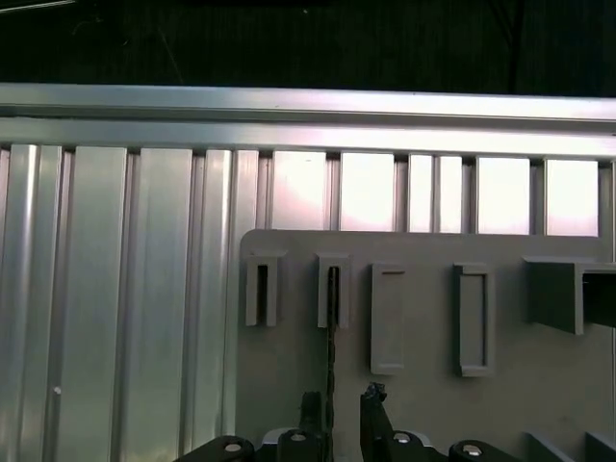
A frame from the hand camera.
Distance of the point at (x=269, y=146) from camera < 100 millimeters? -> No
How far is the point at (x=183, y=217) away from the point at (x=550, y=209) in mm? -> 213
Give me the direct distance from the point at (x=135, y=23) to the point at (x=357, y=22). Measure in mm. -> 594
